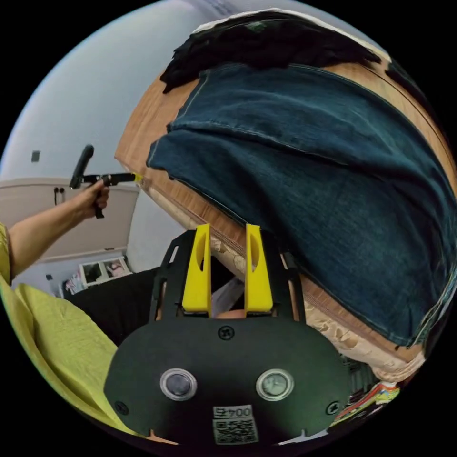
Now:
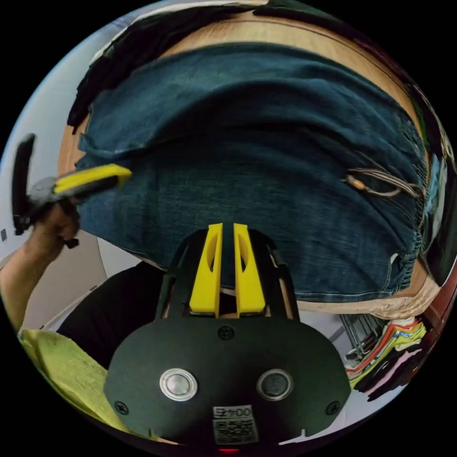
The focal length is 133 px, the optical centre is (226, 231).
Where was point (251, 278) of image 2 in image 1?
moved
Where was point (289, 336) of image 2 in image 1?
on the gripper
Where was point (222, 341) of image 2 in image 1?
on the gripper
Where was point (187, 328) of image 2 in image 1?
on the gripper
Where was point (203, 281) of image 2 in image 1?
moved
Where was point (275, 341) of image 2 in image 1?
on the gripper
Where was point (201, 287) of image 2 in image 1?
moved
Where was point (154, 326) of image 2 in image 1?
on the gripper
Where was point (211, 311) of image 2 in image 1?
on the gripper
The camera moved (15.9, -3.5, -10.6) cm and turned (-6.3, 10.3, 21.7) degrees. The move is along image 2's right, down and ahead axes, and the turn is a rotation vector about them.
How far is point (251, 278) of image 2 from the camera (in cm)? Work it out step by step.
In image 1: it moved, so can't triangulate
Depth: about 7.3 cm
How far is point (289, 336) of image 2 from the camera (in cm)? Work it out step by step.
In image 1: it moves with the camera, so can't triangulate
Depth: about 4.1 cm
